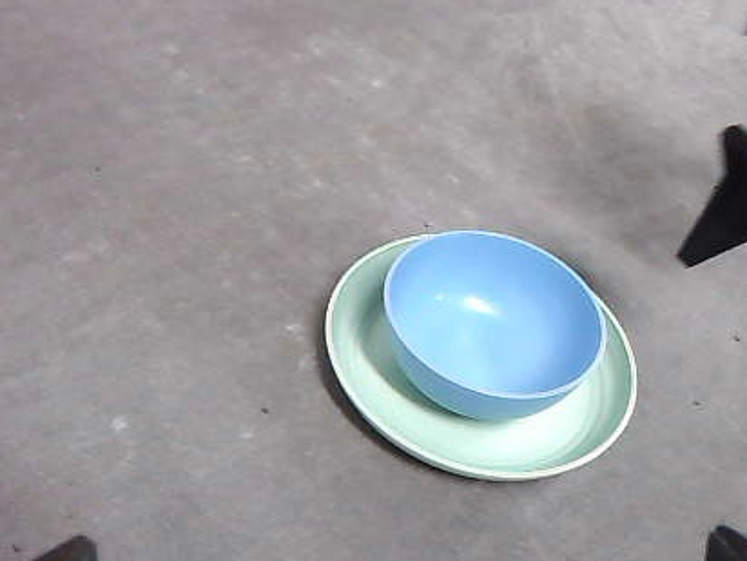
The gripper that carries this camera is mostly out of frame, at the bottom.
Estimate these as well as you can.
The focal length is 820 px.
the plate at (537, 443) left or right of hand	right
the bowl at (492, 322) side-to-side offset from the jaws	right: 6 centimetres
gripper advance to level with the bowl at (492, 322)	41 centimetres
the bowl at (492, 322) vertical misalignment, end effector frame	down: 10 centimetres
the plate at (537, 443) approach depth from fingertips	34 centimetres
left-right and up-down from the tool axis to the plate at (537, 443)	right: 8 centimetres / down: 15 centimetres
